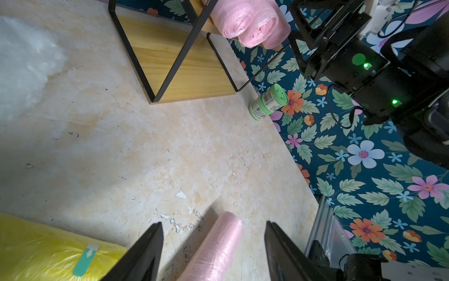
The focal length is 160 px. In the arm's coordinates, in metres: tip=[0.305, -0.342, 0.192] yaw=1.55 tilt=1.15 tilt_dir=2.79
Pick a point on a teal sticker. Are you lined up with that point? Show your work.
Teal sticker: at (88, 256)
Spot straight below the gripper: (140, 242)
Offset right in the picture ≈ -0.056 m
Offset up in the picture ≈ -0.013 m
Picture right, in the arm's axes = (cos(yaw), sin(yaw)) = (cos(1.55), sin(1.55)) = (0.021, 1.000)
Picture up, in the arm's axes = (-sin(yaw), cos(yaw)) = (-1.000, 0.021)
Move = offset right · picture right + offset up · picture up = -0.056 · (0.021, 1.000) + (-0.013) · (-1.000, 0.021) = (0.012, -0.056) m
Goal = tip + move = (0.305, -0.342) + (0.012, -0.056) = (0.317, -0.398) m
Distance to move = √(0.012² + (-0.056)²) = 0.057 m
Lined up (within 0.02 m)? 0.057 ≥ 0.02, so no
